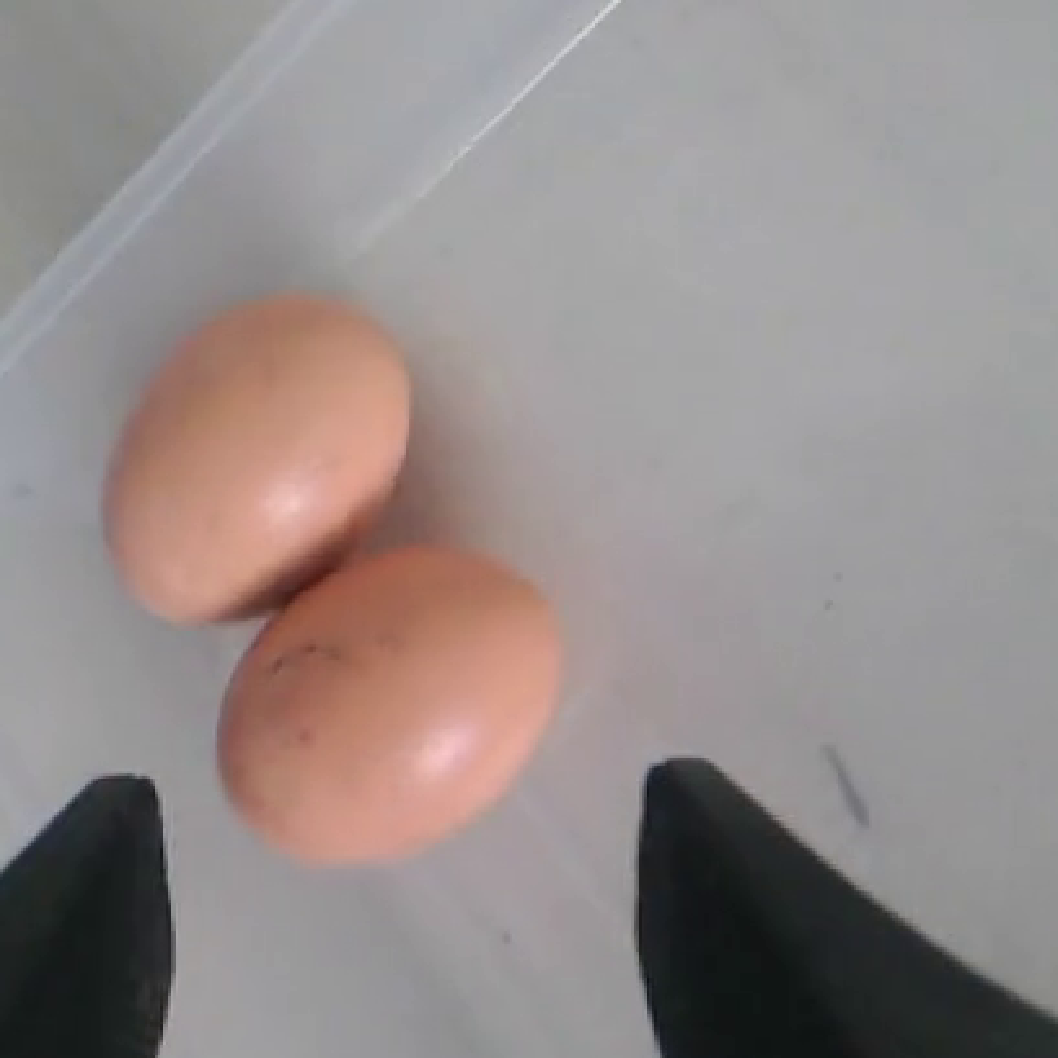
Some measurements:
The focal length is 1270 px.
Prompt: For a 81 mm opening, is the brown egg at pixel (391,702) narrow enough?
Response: Yes.

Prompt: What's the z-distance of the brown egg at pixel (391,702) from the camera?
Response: 173 mm.

